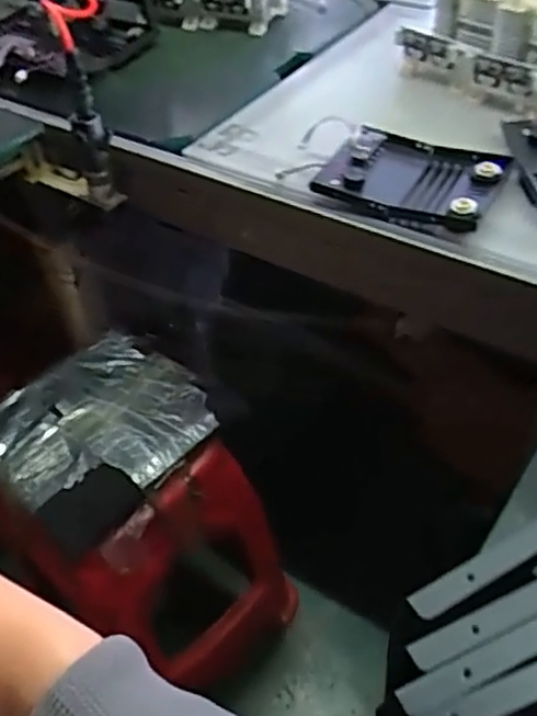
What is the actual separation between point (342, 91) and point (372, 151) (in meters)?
0.235

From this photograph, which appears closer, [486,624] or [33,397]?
[486,624]

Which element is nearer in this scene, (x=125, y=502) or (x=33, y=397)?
(x=125, y=502)

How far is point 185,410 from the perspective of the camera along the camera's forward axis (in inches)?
39.43

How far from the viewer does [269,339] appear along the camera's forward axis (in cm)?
150.0

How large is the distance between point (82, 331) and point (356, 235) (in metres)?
0.698

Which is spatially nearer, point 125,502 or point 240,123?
point 125,502

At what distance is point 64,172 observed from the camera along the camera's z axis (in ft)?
3.636

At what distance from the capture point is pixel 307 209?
35.20 inches

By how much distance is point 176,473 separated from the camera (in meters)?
0.937

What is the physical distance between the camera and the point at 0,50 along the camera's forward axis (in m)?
1.211

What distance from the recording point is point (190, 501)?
95.5 cm

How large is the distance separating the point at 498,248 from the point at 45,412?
25.16 inches

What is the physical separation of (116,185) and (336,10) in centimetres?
53.6

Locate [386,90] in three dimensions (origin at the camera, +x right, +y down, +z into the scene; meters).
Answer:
(0.182, -0.413, 1.131)

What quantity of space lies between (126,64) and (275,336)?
577mm

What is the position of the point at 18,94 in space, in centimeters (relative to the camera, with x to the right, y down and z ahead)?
(-38.4, -40.3, 113.0)

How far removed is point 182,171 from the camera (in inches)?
38.99

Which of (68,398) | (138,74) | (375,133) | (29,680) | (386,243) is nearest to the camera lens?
(29,680)

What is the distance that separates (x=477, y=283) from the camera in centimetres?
80.9

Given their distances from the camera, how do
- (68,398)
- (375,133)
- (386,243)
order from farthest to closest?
(68,398) → (375,133) → (386,243)

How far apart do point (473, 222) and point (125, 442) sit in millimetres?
520

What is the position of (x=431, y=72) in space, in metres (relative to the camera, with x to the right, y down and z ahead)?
(0.245, -0.429, 1.104)
